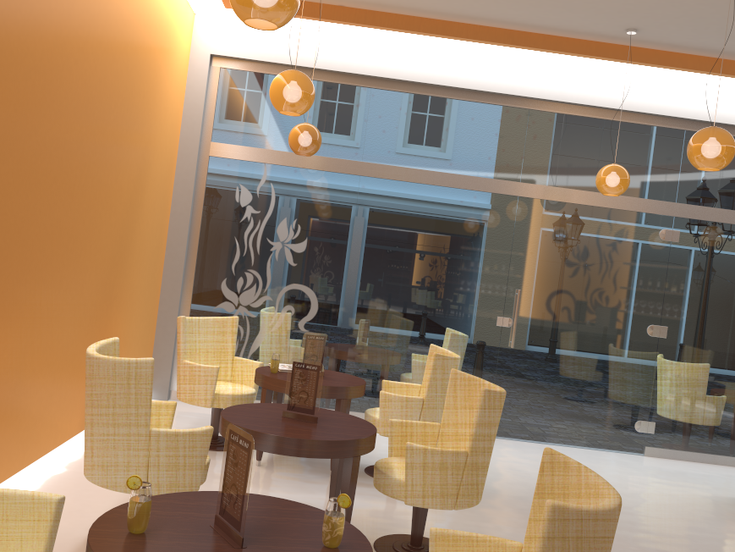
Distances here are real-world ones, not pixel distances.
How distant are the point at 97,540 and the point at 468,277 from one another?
5.87 m

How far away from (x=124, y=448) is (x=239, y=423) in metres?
0.60

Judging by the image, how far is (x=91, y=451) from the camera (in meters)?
3.67

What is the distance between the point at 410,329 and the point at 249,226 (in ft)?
6.38

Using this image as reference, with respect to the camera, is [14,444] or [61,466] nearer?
[14,444]

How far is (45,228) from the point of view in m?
4.41

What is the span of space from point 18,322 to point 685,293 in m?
6.36

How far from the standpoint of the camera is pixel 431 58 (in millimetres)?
7569

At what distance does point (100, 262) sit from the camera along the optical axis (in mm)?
5500

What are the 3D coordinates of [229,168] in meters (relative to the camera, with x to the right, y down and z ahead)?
(-1.40, -1.08, 7.59)

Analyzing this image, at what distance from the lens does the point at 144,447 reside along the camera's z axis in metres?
3.56

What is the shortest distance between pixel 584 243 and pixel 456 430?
3845 mm

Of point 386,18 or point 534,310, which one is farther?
point 534,310

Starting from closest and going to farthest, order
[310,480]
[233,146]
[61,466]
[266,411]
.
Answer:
1. [266,411]
2. [61,466]
3. [310,480]
4. [233,146]

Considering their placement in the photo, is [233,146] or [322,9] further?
[233,146]

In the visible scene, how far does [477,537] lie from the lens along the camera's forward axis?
265cm

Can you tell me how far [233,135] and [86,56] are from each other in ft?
9.52

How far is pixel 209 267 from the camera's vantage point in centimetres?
760

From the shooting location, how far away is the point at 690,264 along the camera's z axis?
25.5ft

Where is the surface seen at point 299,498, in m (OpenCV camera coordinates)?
(-0.45, 1.47, 4.97)

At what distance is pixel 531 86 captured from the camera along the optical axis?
7610 mm

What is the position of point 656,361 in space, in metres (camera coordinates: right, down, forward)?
(3.00, 0.89, 7.79)

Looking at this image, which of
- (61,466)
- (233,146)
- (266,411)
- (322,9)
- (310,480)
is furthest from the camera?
(233,146)
